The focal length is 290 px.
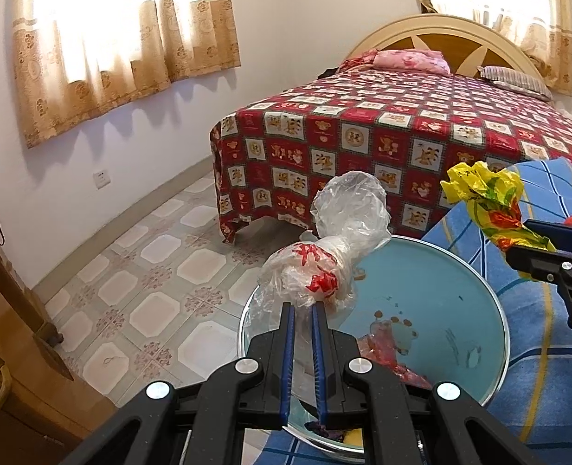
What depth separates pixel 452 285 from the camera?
0.815ft

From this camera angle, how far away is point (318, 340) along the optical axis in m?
0.092

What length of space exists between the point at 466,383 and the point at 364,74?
1.786m

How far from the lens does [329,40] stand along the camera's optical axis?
7.486 ft

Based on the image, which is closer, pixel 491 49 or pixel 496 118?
pixel 496 118

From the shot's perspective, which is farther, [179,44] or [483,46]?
[483,46]

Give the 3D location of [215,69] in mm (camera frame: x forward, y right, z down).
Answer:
(1682, -488, -1104)

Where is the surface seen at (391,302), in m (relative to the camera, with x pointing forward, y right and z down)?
(0.326, 0.128, 0.085)

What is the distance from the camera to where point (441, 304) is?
26.8 cm

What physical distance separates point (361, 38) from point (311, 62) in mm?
573

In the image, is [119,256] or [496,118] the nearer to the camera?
[496,118]

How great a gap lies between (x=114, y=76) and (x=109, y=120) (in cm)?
24.1

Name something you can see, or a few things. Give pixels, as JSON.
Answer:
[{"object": "clear bag", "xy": [329, 251]}]

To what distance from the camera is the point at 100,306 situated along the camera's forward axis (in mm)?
1035

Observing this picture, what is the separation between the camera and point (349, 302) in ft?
0.442

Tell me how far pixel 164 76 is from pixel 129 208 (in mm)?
777

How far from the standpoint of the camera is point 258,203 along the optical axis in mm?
1078

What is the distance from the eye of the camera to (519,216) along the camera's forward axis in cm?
15.1
